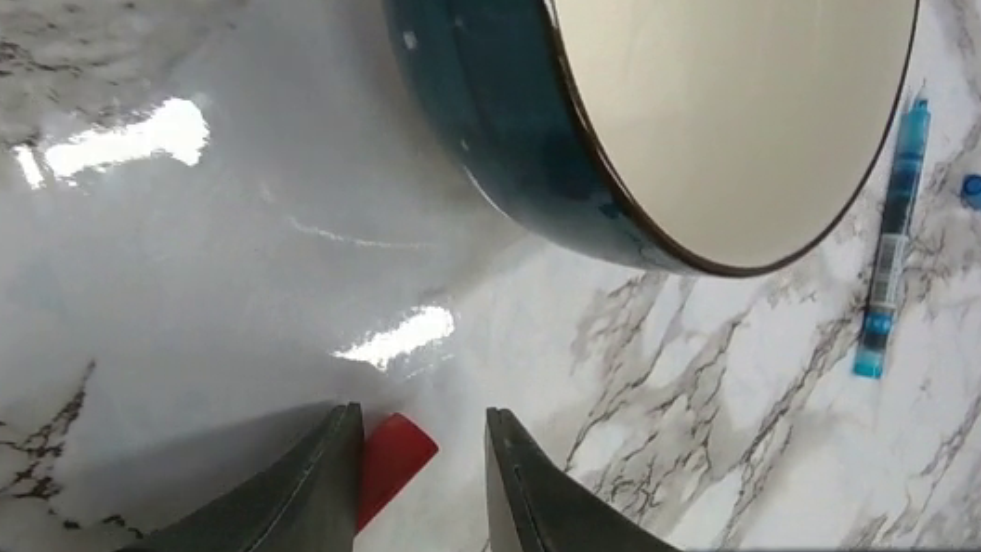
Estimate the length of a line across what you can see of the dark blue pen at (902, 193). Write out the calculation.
True span ≈ 12.1 cm
Edge pixels: (868, 375), (922, 91)
Apparent span = √((922 - 868)² + (375 - 91)²) = 289 px
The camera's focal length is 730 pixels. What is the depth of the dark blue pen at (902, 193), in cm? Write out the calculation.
Distance = focal length · true span / apparent span = 730 · 12.1 / 289 = 30.6 cm
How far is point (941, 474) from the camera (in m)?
0.39
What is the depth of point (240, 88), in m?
0.13
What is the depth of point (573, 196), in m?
0.11
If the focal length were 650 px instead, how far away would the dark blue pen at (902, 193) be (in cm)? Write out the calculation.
Distance = focal length · true span / apparent span = 650 · 12.1 / 289 = 27.2 cm
